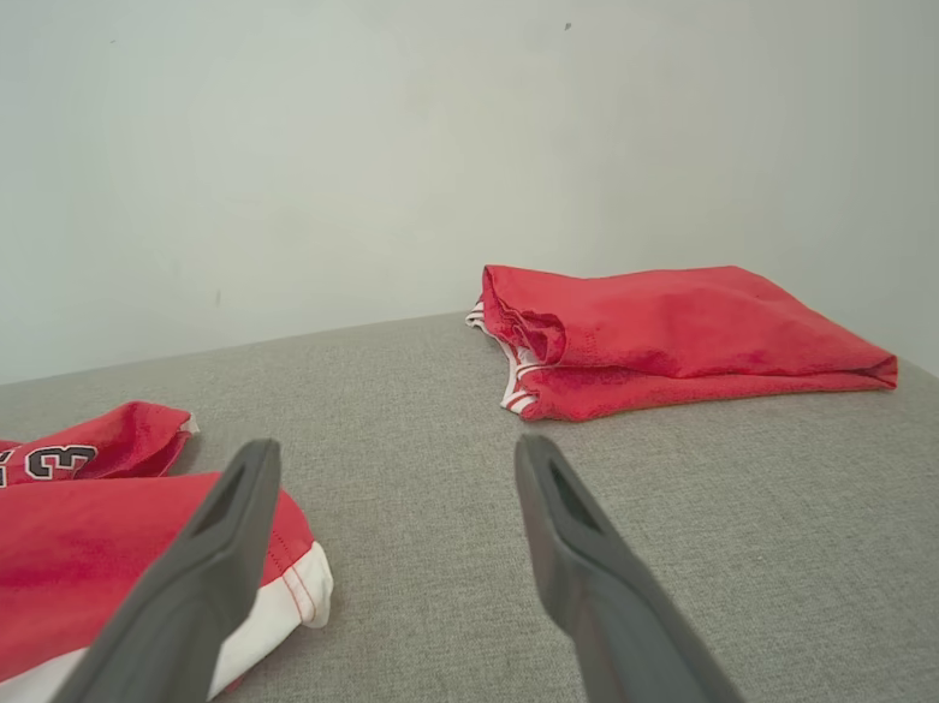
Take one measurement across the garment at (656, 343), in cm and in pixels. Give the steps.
True span ≈ 21.2 cm
Edges: (499, 343), (868, 343)
Apparent span = 868 − 499 = 369 px
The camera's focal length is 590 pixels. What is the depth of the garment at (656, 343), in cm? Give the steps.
Depth = focal length × true span ÷ apparent span = 590 × 21.2 ÷ 369 = 33.9 cm
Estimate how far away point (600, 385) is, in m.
0.315
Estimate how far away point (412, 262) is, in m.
0.626
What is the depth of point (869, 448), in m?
0.279
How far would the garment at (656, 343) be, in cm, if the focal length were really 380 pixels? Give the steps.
Depth = focal length × true span ÷ apparent span = 380 × 21.2 ÷ 369 = 21.8 cm
